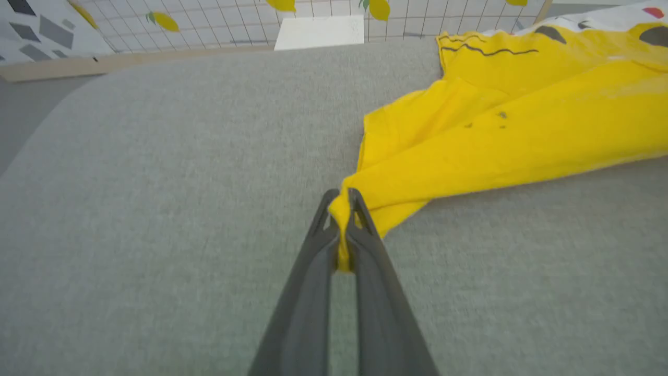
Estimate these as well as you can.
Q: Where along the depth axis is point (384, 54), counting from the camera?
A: roughly 8.6 in
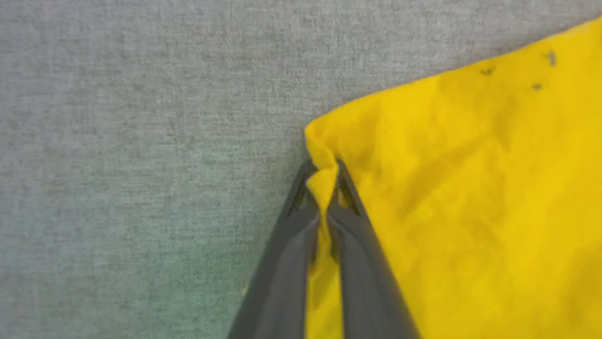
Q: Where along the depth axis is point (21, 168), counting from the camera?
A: roughly 3.7 in
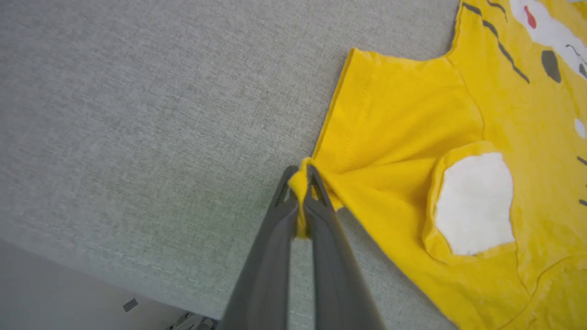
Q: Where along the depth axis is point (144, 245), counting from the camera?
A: roughly 4.0 in
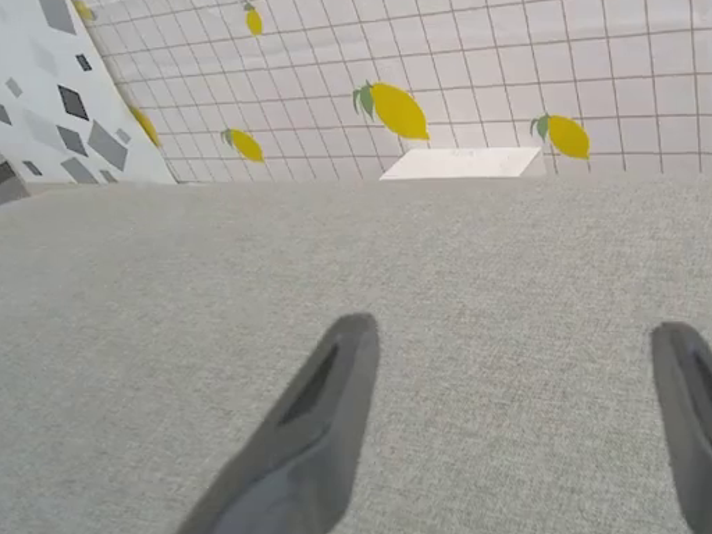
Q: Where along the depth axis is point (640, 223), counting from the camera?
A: roughly 11.6 in
